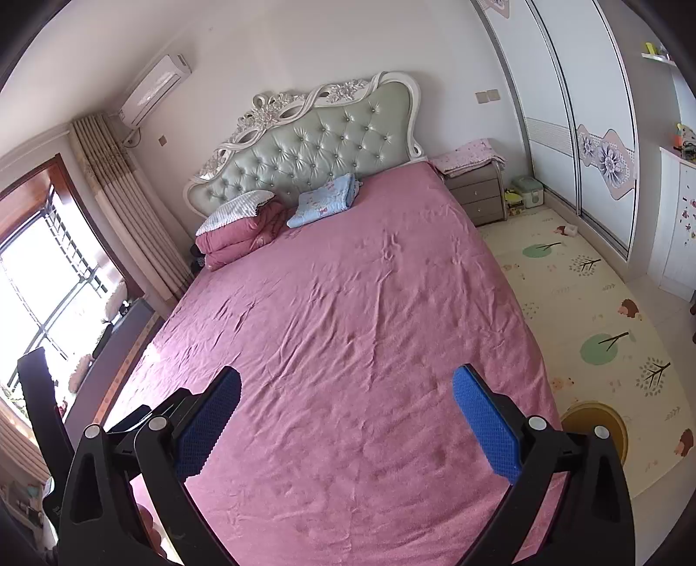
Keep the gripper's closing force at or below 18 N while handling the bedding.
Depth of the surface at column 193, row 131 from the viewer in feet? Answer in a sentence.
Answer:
The surface at column 193, row 131 sits 5.8 feet from the camera.
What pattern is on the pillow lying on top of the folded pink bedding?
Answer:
Stripes
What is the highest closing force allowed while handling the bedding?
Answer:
The highest closing force allowed is 18 N.
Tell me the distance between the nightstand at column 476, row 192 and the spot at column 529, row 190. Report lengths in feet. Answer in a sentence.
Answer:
Going straight from the nightstand at column 476, row 192 to the spot at column 529, row 190 covers 1.7 feet.
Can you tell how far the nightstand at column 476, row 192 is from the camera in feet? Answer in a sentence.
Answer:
The nightstand at column 476, row 192 is at a depth of 5.2 feet.
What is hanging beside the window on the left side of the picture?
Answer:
A curtain
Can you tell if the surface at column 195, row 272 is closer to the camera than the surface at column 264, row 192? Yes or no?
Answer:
No
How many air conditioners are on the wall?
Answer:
One
